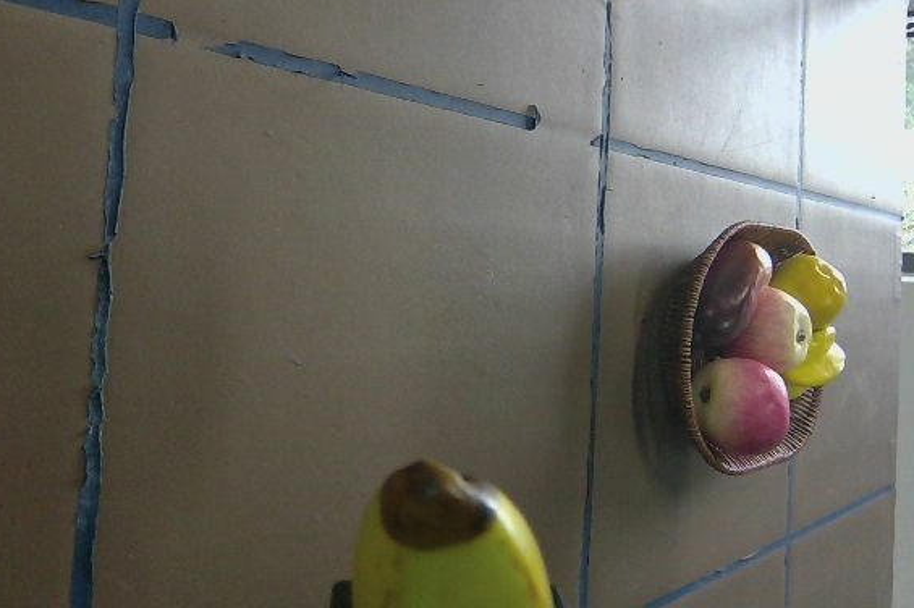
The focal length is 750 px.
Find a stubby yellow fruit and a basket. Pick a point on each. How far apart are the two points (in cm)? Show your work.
Stubby yellow fruit: at (445, 542), depth ≈ 14.3 cm
Basket: at (681, 361), depth ≈ 61.6 cm
Gap across the image ≈ 23.0 cm
Depth gap = 61.6 − 14.3 = 47.3 cm
Straight-line distance = √(gap across the image² + depth gap²) = √(23.0² + 47.3²) = 52.6 cm
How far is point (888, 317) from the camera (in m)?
1.09
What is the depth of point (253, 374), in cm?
39.7
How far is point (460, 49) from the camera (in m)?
0.50
